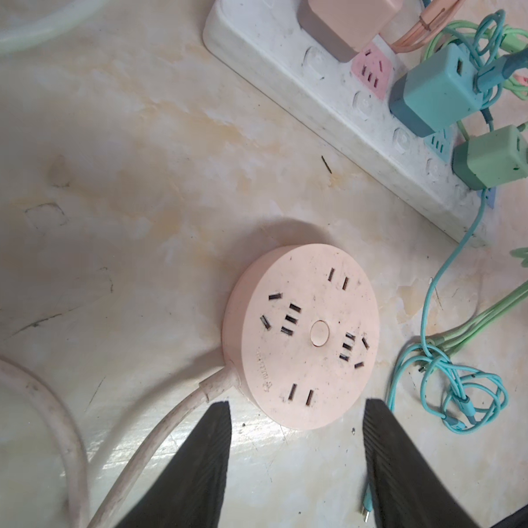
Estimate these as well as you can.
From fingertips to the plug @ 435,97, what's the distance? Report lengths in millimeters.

199 millimeters in a straight line.

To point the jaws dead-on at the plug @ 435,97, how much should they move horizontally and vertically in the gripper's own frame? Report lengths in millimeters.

In the gripper's own frame, pointing the fingers straight at the plug @ 435,97 calls for a shift of 93 millimeters to the right and 86 millimeters up.

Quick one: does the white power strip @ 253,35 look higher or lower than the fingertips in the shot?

In the shot, the white power strip @ 253,35 appears higher than the fingertips.

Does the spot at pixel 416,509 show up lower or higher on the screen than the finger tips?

In the picture, the spot at pixel 416,509 appears lower than the finger tips.

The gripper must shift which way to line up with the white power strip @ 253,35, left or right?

Going by the photo, left.

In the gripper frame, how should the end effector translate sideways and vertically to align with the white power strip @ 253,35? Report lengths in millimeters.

It's 21 millimeters to the left and 114 millimeters up in the gripper's frame.

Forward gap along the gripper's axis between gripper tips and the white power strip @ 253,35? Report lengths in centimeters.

12.7 centimeters or so.

